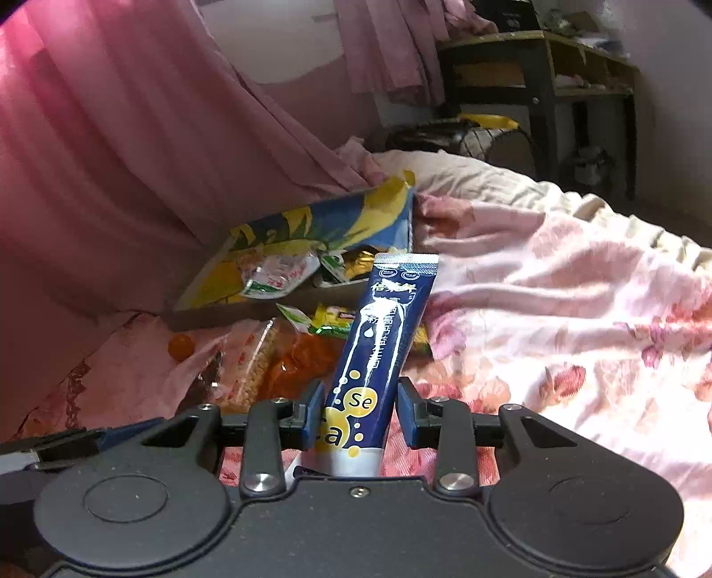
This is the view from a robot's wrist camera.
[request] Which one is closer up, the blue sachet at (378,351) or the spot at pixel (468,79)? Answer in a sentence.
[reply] Looking at the blue sachet at (378,351) and the spot at pixel (468,79), the camera sits closer to the blue sachet at (378,351).
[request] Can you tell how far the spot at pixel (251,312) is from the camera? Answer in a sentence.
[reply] Measured from the camera, the spot at pixel (251,312) is 36.5 cm away.
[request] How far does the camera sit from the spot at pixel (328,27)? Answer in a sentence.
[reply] From the viewpoint of this photo, the spot at pixel (328,27) is 57.3 cm away.
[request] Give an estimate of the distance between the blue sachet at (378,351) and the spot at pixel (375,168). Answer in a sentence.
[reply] The direct distance between the blue sachet at (378,351) and the spot at pixel (375,168) works out to 47.4 cm.
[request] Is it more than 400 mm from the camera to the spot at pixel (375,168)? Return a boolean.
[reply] True
